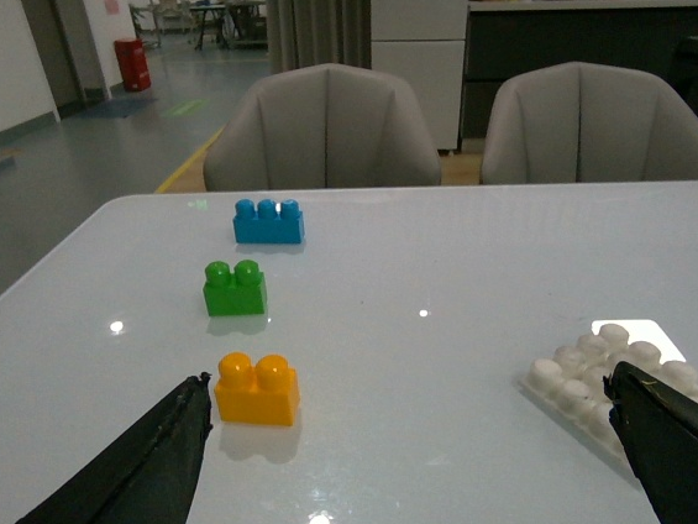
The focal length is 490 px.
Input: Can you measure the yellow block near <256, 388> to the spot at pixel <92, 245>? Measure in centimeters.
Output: Roughly 48.1 cm
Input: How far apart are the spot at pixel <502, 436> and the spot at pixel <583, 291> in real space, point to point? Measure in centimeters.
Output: Roughly 26.3 cm
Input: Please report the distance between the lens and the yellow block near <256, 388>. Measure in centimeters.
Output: Roughly 39.8 cm
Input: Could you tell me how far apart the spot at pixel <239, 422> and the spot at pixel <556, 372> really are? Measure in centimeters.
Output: Roughly 27.8 cm
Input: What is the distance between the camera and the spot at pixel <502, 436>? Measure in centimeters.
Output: Roughly 40.0 cm
